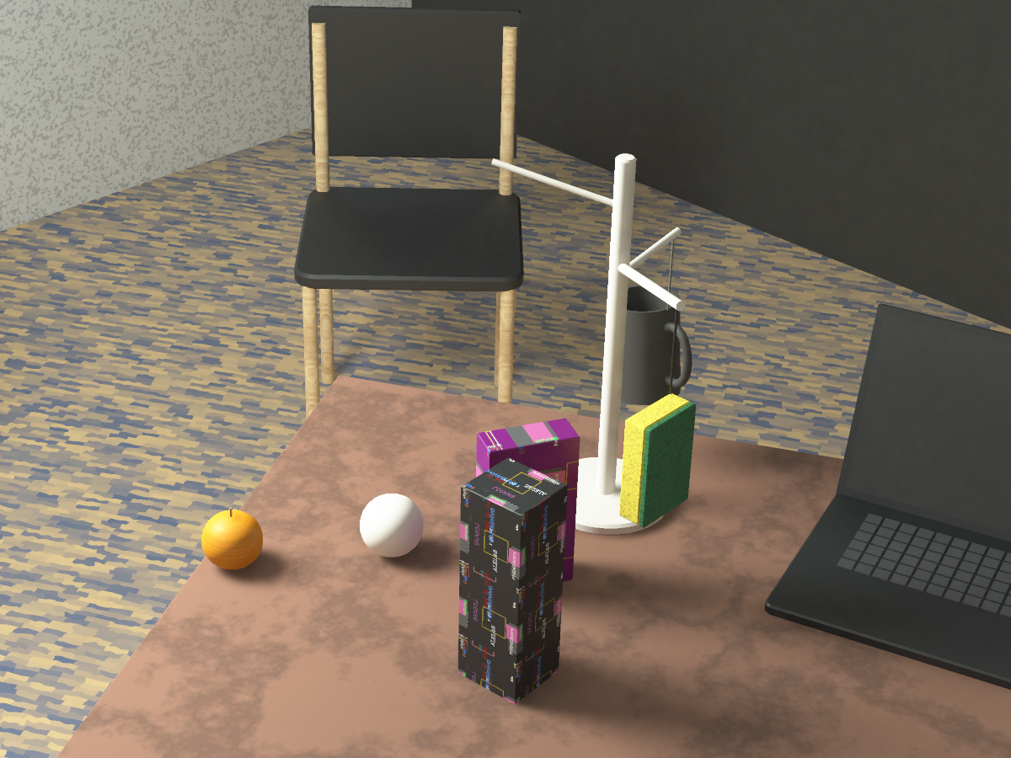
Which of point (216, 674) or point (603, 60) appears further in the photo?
point (603, 60)

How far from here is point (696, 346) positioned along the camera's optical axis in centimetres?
427.5

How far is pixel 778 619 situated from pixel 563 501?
318 millimetres

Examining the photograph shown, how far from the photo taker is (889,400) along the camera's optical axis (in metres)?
2.021

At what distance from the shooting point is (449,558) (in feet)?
6.406

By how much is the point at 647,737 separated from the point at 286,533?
48.3cm

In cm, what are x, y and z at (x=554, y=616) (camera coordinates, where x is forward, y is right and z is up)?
(175.3, 4.6, -22.4)

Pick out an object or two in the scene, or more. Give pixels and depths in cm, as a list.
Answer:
- box (510, 579): 168.5 cm
- sponge (657, 459): 178.6 cm

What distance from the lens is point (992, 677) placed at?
5.869 ft

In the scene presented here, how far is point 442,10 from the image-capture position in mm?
3682

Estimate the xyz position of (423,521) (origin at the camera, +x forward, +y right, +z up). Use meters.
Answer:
(1.944, -0.086, -0.149)

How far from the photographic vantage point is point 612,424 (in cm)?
199.5

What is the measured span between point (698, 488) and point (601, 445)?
5.52 inches

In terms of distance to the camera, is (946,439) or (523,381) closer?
(946,439)

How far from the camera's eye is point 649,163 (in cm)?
502.1

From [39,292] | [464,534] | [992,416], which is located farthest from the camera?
[39,292]

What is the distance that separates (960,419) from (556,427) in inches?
18.05

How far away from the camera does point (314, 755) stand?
1683 millimetres
